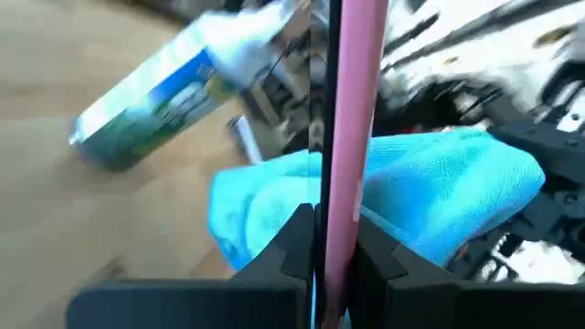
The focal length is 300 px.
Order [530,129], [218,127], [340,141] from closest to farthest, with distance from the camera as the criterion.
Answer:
[340,141]
[530,129]
[218,127]

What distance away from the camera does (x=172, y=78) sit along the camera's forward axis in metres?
0.232

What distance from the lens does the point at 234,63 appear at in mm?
232

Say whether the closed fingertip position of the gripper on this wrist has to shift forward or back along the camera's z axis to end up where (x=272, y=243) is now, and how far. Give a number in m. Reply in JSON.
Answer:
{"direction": "back", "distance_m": 0.035}

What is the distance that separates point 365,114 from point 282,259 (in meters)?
0.036

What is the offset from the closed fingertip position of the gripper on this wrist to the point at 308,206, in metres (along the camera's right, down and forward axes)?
(-0.005, -0.005, -0.007)

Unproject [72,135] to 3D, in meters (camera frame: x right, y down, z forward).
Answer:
(-0.201, -0.028, 0.265)

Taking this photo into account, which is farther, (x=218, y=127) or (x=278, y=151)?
(x=278, y=151)

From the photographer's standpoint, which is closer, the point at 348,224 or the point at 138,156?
the point at 348,224

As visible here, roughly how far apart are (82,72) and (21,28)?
0.183 ft

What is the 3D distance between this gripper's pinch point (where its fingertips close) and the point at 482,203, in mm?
62

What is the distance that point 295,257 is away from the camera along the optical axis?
67 millimetres

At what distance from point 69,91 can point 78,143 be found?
62 millimetres

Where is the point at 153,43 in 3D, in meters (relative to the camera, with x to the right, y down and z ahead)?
(-0.231, -0.201, 0.477)

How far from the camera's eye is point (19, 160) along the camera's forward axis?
8.55 inches

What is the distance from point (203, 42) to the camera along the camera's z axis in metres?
0.223

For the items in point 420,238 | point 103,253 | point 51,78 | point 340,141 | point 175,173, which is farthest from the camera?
point 175,173

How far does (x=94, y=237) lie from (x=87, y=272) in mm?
30

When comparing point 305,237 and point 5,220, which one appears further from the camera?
point 5,220

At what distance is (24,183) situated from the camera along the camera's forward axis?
0.213 metres

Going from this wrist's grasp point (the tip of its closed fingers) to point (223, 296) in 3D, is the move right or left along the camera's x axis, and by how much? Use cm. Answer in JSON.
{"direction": "left", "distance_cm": 1.9}

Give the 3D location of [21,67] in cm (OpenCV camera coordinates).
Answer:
(-24.0, -8.8, 25.7)

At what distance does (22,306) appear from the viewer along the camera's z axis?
0.179 metres

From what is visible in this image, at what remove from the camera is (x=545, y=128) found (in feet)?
0.614

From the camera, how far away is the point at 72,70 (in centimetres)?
30.4

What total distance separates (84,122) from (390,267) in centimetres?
29.4

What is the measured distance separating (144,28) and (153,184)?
0.302 metres
